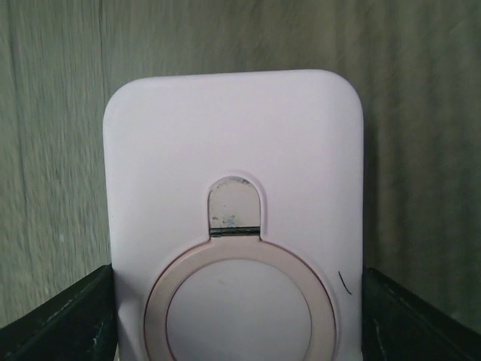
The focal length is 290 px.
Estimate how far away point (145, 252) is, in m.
0.09
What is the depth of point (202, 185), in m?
0.08
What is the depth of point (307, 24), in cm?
12.0
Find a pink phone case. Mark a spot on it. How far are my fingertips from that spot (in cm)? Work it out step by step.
Where the fingertips would meet: at (243, 286), depth: about 9.5 cm
Pink phone case: at (234, 173), depth: about 8.3 cm
Ahead = object depth - fingertip depth = 8.3 - 9.5 = -1.2 cm
Right of the fingertips: about -0.3 cm
Down from the fingertips: about -3.6 cm
Straight-line distance = sqrt(ahead^2 + right^2 + down^2) = sqrt((-1.2)^2 + (-0.3)^2 + (-3.6)^2) = 3.8 cm
